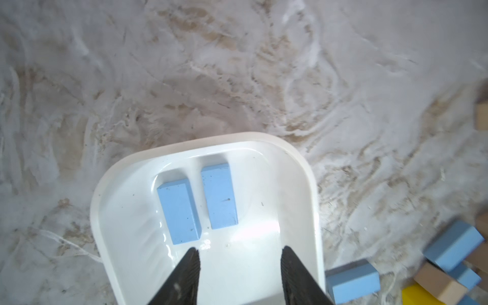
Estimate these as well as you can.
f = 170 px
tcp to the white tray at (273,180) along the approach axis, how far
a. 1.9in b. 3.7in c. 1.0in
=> b. 3.7in
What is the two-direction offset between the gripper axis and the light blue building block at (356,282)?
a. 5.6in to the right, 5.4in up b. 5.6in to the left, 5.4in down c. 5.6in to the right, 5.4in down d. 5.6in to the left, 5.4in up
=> c. 5.6in to the right, 5.4in down
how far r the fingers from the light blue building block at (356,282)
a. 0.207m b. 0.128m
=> a. 0.207m
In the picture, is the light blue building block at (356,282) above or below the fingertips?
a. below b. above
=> a. below
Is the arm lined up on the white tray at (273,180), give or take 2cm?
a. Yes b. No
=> b. No
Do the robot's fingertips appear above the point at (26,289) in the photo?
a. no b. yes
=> b. yes
